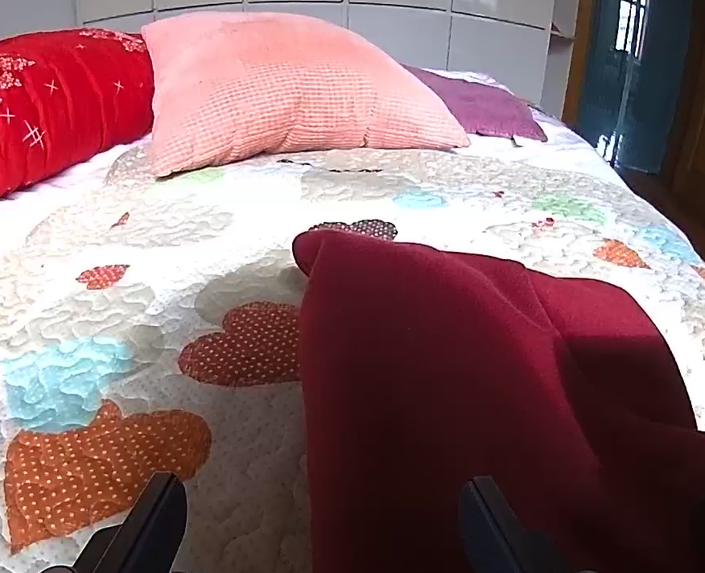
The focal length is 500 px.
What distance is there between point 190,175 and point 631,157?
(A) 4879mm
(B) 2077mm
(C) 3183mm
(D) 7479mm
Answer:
C
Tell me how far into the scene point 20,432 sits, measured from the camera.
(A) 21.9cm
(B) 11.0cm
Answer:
A
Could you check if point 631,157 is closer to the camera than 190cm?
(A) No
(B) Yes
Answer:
A
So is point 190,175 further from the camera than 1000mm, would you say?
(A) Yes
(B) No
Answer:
B
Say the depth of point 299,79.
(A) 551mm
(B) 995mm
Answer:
A
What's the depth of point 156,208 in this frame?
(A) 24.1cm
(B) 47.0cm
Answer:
B
